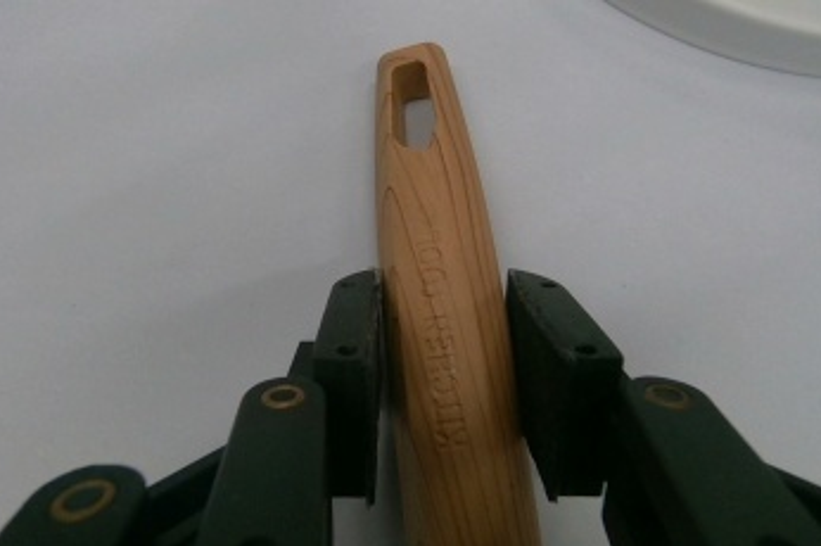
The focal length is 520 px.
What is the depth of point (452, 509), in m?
0.08
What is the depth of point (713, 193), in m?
0.12
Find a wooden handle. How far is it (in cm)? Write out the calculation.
Location: (452, 309)
Opposite edges: (389, 319), (504, 302)
Apparent span = sqrt((504 - 389)**2 + (319 - 302)**2) = 116 px
Real span ~ 2.0 cm
Distance from the camera = focal length * real span / apparent span = 520 * 2.0 / 116 = 9.0 cm
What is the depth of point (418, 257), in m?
0.09
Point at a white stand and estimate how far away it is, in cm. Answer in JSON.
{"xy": [762, 29], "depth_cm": 12.1}
